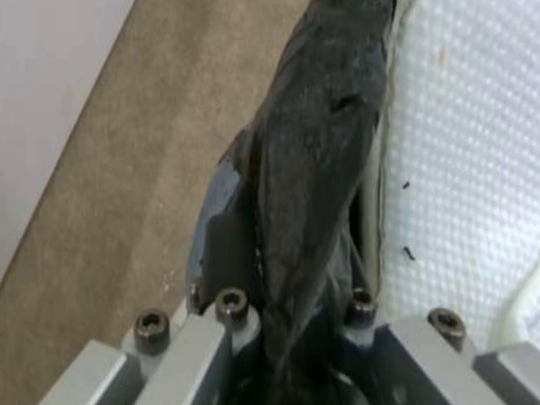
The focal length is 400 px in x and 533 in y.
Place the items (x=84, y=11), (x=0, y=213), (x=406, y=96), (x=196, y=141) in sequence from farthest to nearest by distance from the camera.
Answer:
(x=196, y=141), (x=84, y=11), (x=0, y=213), (x=406, y=96)

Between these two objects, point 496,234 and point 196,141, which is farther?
point 196,141

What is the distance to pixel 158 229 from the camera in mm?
544

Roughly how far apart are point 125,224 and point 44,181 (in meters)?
0.116

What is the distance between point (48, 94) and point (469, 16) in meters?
0.487

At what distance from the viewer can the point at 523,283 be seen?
6.28 inches

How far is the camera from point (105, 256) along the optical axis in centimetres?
51.2

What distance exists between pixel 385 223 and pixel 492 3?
5.6 cm

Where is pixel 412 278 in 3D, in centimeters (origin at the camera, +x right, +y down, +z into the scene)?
(4.7, 1.9, 14.1)

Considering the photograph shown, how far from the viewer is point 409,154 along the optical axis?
0.130 m

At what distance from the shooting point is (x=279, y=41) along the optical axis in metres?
0.746

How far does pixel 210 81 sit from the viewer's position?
66.9cm

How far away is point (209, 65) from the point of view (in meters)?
0.683

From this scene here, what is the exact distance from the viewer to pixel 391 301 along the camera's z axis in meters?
0.139

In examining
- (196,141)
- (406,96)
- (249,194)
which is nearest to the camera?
(249,194)

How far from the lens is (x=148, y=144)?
591mm

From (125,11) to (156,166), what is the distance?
22.9 centimetres

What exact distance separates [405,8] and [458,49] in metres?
0.020

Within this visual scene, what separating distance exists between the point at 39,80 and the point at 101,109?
14.4 cm

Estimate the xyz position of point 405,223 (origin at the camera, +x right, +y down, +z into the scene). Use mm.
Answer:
(44, 5, 137)

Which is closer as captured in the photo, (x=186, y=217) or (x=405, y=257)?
(x=405, y=257)

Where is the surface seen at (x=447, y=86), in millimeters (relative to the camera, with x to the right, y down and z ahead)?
(53, -26, 126)

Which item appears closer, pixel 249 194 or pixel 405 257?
pixel 249 194
